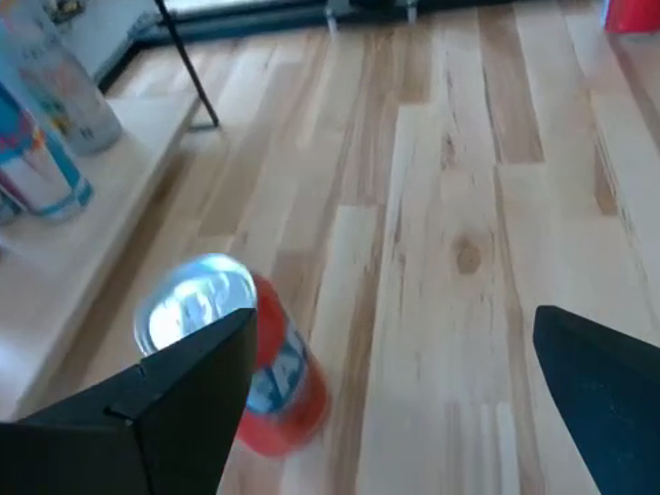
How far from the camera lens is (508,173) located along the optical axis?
1.225 ft

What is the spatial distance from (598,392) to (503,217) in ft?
0.93

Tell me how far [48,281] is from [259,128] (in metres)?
0.26

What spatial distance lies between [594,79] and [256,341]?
18.49 inches

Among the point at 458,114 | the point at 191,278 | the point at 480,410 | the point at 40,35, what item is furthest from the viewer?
the point at 458,114

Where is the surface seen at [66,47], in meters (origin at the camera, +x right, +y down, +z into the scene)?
(-0.230, -0.175, 0.405)

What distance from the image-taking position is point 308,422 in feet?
0.82

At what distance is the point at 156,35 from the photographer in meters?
0.70

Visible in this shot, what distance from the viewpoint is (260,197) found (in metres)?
0.42

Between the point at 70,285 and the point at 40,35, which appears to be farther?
the point at 40,35

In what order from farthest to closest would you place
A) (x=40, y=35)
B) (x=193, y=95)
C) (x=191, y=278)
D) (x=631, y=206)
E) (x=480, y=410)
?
(x=193, y=95)
(x=40, y=35)
(x=631, y=206)
(x=480, y=410)
(x=191, y=278)

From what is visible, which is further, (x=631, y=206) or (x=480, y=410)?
(x=631, y=206)

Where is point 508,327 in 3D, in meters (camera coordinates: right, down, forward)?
(0.117, 0.053, 0.285)

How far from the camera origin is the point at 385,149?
1.411 ft

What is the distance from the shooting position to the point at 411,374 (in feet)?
0.92

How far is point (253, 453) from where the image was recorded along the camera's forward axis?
273 millimetres

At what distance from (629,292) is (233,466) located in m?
0.28

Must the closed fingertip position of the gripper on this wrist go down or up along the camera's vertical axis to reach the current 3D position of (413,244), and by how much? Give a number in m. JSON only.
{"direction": "up", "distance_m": 0.023}

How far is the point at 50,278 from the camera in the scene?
1.143 feet

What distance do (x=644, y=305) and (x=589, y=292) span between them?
3.3 centimetres

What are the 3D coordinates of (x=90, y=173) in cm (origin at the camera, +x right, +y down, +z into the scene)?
(-22.2, -6.8, 42.8)

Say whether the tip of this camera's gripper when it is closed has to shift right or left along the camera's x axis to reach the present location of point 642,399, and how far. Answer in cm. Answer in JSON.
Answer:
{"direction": "right", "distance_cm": 3.3}

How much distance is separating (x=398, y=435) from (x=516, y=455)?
0.07m

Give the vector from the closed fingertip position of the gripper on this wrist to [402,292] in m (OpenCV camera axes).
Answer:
(0.036, 0.012, 0.214)

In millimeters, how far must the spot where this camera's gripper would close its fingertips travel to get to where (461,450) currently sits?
177

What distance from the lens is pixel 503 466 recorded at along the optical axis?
23.6 centimetres

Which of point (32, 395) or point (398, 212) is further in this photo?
point (398, 212)
